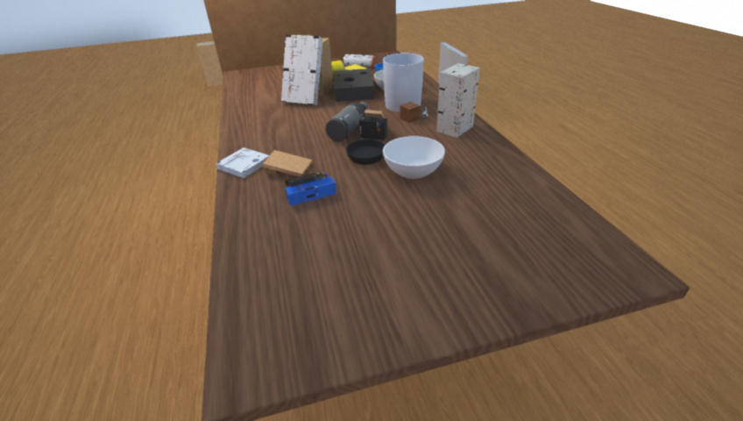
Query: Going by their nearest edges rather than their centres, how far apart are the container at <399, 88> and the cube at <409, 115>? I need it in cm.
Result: 2.3
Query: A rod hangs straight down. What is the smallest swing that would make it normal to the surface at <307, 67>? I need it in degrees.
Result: 63
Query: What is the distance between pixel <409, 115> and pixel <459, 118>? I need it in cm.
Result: 17.8
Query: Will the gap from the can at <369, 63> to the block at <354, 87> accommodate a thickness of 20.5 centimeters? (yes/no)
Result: no
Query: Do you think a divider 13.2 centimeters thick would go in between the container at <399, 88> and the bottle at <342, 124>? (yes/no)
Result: no
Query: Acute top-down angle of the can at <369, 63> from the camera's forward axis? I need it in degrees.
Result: 69
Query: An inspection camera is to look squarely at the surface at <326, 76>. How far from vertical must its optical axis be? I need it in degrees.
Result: 89
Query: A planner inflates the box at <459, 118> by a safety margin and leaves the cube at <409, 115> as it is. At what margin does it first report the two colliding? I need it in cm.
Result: 9.4
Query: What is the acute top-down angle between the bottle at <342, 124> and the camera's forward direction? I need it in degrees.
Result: 25
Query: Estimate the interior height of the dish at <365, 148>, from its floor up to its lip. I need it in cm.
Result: 1.9
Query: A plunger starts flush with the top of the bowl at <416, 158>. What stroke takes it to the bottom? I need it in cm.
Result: 5.1
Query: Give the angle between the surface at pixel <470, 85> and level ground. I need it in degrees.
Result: 90
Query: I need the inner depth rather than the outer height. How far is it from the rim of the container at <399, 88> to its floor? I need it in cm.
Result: 15.3
